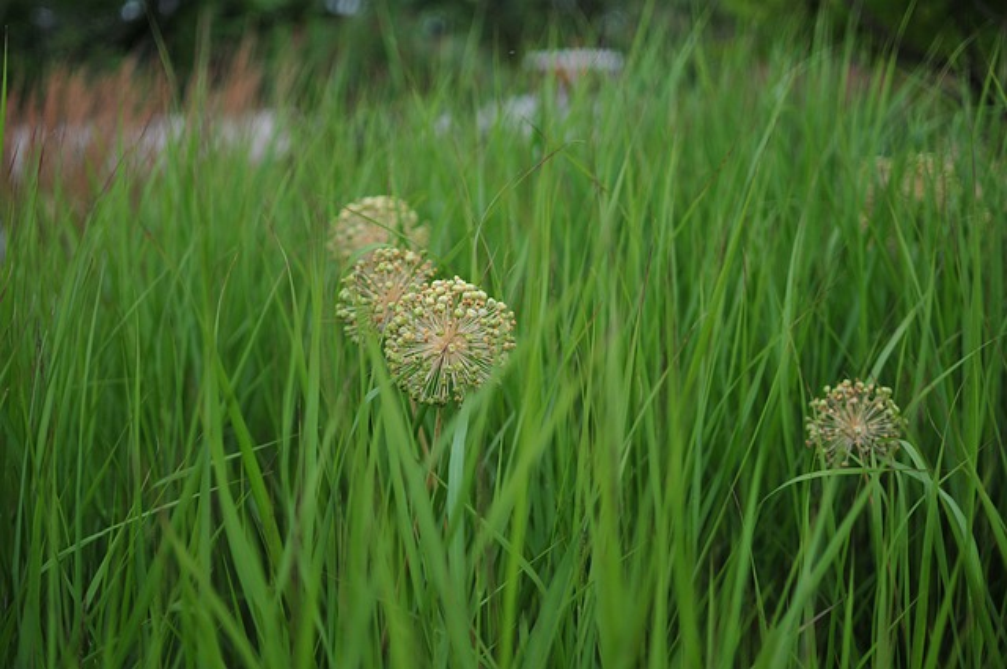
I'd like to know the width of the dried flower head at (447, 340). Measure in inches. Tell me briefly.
The dried flower head at (447, 340) measures 3 inches across.

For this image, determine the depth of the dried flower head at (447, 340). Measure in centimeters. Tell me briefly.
In camera coordinates, the dried flower head at (447, 340) has a depth of 82 centimeters.

